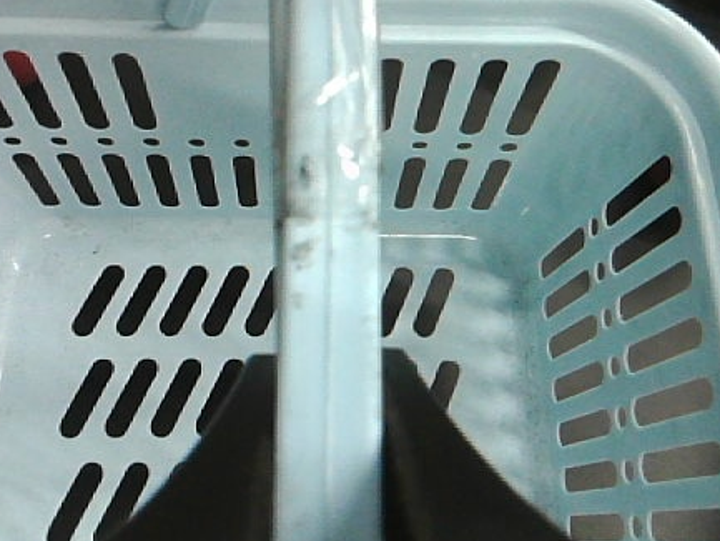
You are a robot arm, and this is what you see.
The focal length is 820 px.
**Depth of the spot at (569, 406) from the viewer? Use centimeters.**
Around 33.5 cm.

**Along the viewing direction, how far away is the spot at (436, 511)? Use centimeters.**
Around 7.9 cm.

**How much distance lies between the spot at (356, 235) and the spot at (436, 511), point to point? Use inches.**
Around 1.4 in.

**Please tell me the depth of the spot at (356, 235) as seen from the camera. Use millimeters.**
Around 101 mm.

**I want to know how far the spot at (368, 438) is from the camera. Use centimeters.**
Around 9.3 cm.

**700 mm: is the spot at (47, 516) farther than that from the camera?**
No.

